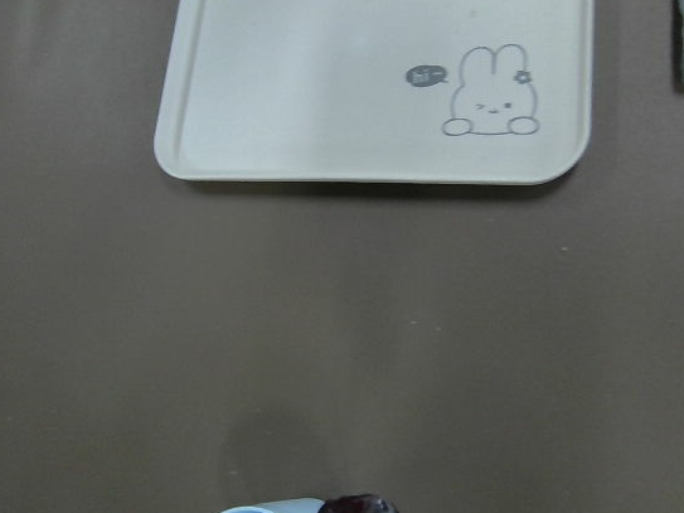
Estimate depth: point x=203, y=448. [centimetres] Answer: Close to 39.1 cm.
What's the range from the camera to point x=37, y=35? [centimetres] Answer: 52.8 cm, roughly.
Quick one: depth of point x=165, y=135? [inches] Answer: About 17.6 in.
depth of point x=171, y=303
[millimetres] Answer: 422 mm or so.
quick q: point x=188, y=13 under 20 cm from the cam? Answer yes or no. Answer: No
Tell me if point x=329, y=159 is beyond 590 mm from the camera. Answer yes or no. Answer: No
